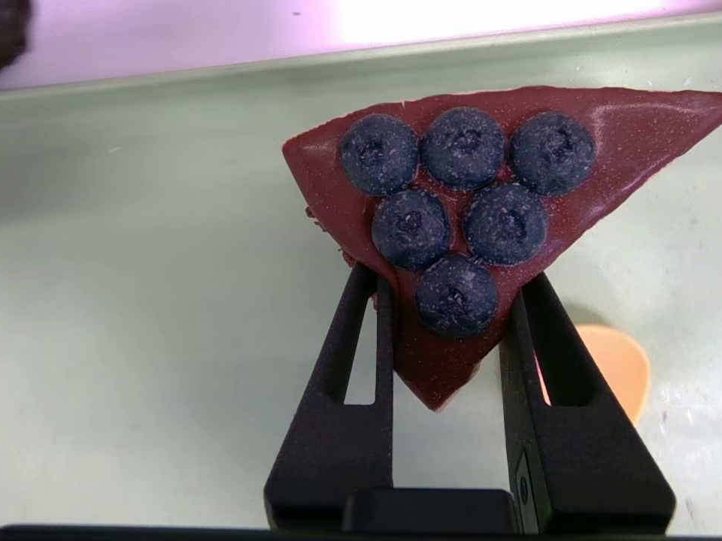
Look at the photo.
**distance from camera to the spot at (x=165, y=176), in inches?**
about 6.7 in

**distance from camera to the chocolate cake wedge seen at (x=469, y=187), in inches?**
about 3.3 in

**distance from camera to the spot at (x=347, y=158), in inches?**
about 3.4 in

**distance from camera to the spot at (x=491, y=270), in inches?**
about 3.4 in

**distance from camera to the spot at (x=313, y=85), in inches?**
about 6.2 in

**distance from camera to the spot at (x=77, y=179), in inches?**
about 6.9 in

